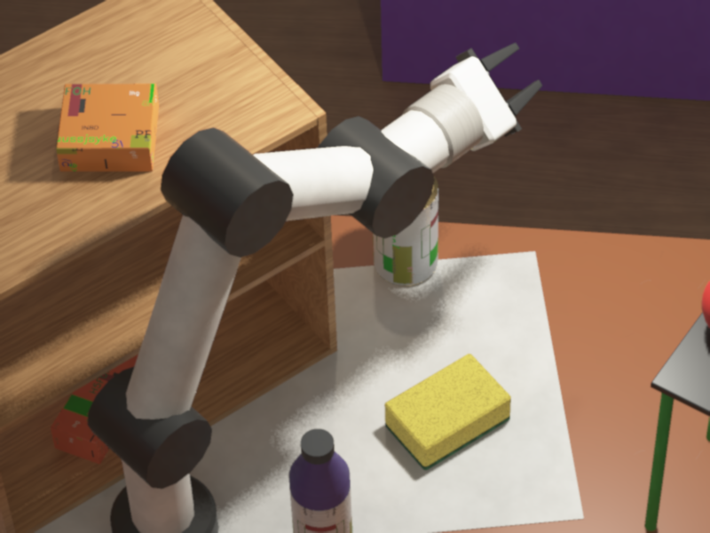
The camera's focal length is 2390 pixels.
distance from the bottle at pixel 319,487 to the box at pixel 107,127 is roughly 0.37 meters
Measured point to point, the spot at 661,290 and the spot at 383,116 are 1.30 meters apart.
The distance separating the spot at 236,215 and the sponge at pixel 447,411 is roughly 0.43 meters.
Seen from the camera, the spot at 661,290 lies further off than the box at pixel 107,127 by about 0.35 meters.
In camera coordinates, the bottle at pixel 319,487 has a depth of 2.13 meters.
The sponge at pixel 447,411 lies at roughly 2.29 meters from the camera.
